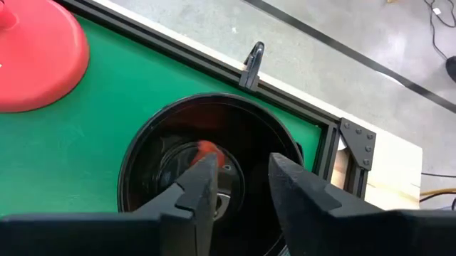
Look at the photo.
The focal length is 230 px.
How far forward along the tool axis does the black bucket @ x=221, y=118 sit relative to the gripper's fingertips? Use a full sentence. Answer: The forward offset of the black bucket @ x=221, y=118 from the gripper's fingertips along the approach axis is 11 centimetres.
The black bucket @ x=221, y=118 is on the left or the right of the end effector? Use a full sentence. Answer: Horizontally, the black bucket @ x=221, y=118 is offset from the gripper to the left.
